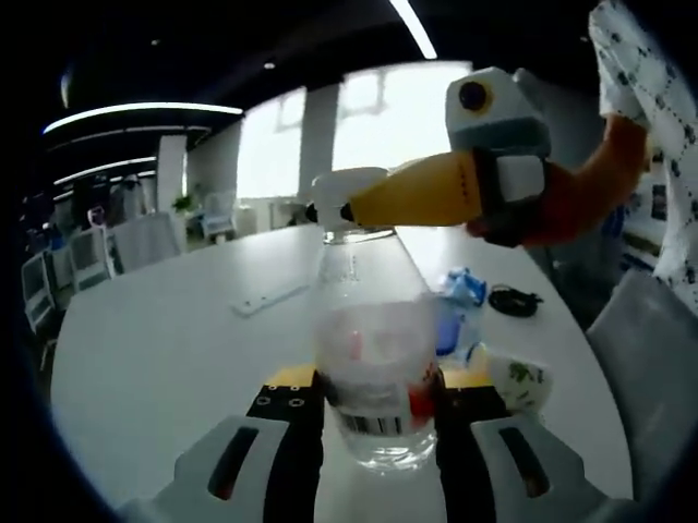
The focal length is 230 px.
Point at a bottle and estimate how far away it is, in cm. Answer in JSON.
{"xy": [374, 304], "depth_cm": 8.0}
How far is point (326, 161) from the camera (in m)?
2.810
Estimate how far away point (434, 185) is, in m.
0.070
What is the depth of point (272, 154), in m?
3.168
